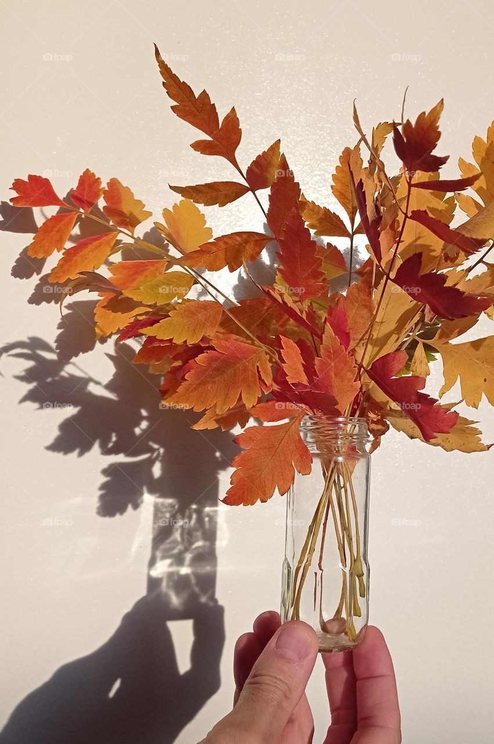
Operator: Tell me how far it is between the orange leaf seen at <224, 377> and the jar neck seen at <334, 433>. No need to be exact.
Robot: Close to 8 centimetres.
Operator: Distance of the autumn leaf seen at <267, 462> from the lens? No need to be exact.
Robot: Estimated at 43 centimetres.
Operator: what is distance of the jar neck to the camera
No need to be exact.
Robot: It's roughly 47 centimetres from the lens.
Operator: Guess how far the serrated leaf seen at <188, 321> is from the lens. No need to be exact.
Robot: 45 centimetres, roughly.
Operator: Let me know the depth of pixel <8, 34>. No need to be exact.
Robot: That's 62 centimetres.
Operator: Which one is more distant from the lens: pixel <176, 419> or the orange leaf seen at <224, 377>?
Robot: I'd go with pixel <176, 419>.
